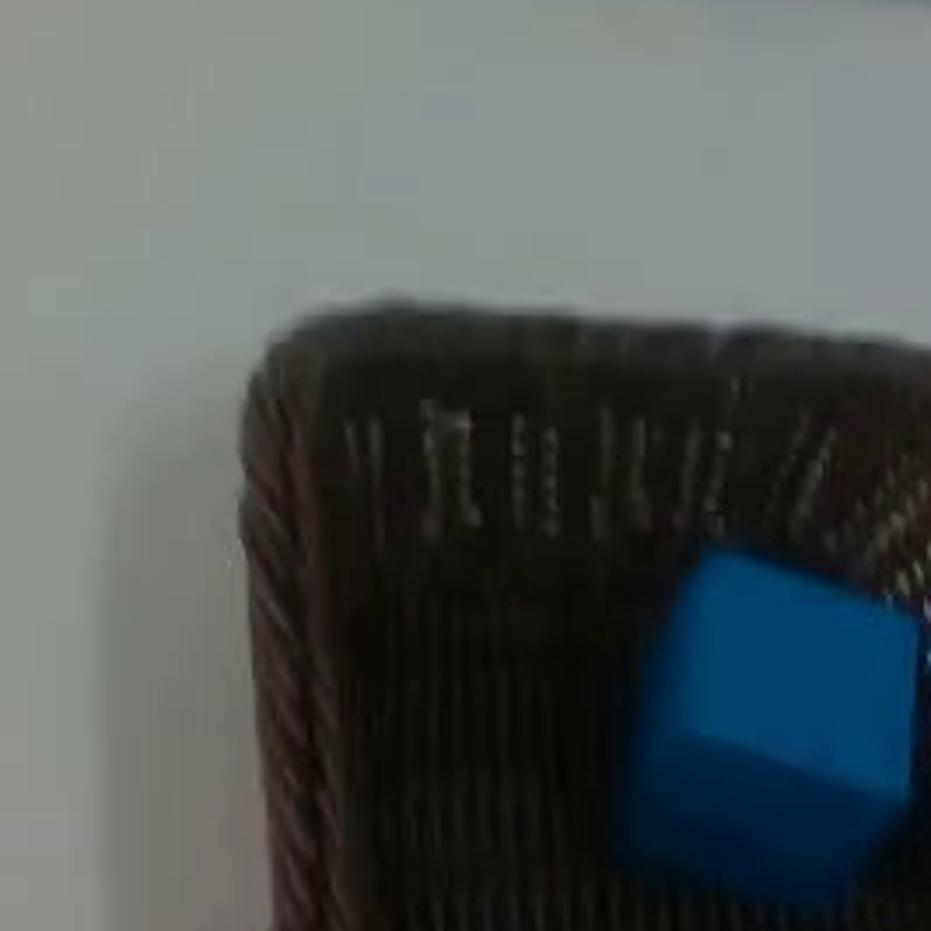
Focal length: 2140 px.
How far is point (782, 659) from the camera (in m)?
0.45
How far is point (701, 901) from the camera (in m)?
0.48
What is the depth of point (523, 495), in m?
0.51
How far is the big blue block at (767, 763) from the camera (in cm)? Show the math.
True span ≈ 6.8 cm
Edges: (729, 887), (824, 583)
Span in the image = √((824 − 729)² + (887 − 583)²) = 318 px
Depth = focal length × true span ÷ span in the image = 2140 × 6.8 ÷ 318 = 45.8 cm
